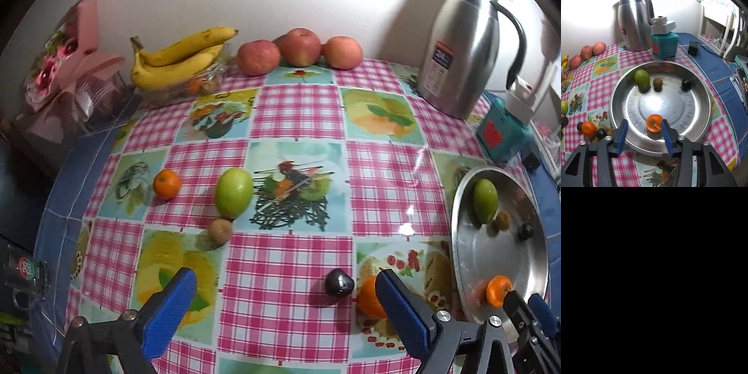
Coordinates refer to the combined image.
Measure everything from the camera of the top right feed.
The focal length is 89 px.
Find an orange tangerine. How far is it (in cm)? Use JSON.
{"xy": [654, 123], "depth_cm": 15.8}
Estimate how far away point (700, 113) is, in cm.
17.1
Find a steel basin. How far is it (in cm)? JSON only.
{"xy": [699, 89], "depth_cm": 19.0}
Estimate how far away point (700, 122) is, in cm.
15.6
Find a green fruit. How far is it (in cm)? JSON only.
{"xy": [642, 79], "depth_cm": 21.0}
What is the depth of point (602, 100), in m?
0.233
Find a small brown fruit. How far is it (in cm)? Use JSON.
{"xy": [657, 82], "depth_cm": 21.4}
